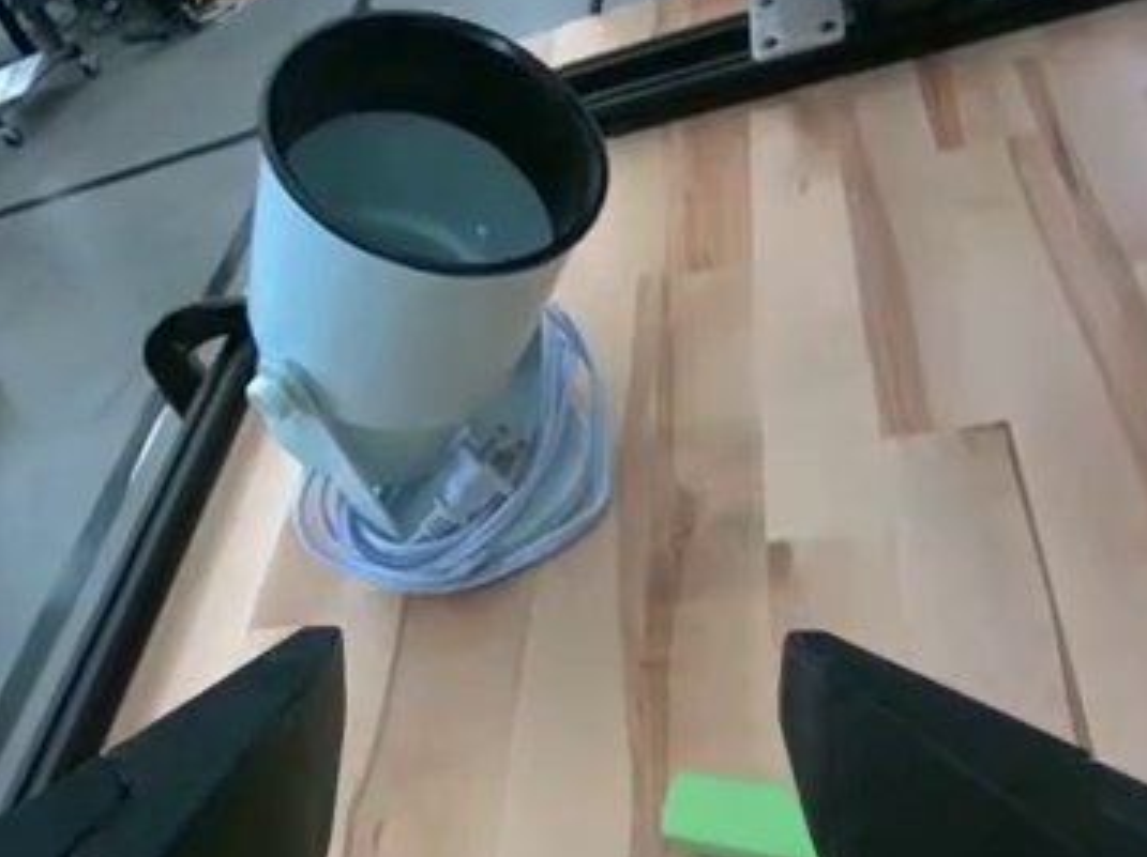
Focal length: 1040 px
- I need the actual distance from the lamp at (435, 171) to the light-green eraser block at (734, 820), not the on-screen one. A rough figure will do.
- 0.25 meters.
